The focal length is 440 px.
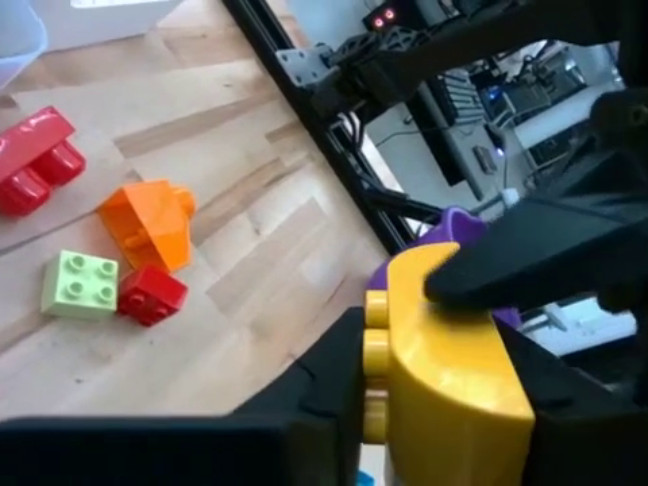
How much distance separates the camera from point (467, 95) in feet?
4.018

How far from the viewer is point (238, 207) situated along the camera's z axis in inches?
16.36

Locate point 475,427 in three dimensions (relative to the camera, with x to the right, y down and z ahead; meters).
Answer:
(0.021, 0.025, 0.058)

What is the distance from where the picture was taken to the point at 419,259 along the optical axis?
0.327 feet

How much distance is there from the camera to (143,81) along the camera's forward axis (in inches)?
15.27

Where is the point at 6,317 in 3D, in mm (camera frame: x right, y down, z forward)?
(-164, 39, 241)

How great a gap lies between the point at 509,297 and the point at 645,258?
28 mm

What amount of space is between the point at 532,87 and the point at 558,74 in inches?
5.87

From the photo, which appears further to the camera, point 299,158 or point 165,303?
point 299,158

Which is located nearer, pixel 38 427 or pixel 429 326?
pixel 38 427

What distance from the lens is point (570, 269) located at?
0.074m

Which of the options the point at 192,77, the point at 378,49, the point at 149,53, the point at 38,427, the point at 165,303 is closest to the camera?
the point at 38,427

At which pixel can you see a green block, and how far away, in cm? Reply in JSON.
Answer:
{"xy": [89, 285], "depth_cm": 25.9}

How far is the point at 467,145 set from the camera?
44.40 inches

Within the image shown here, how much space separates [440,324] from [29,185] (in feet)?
0.839

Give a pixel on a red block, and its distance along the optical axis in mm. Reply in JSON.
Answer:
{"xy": [12, 159], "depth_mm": 246}

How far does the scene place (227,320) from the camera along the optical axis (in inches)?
13.77

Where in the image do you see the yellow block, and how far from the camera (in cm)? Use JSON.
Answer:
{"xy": [443, 354], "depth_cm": 6.8}

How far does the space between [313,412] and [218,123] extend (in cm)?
41.9

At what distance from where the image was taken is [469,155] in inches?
44.04

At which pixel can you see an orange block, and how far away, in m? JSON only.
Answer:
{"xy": [155, 223], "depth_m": 0.297}
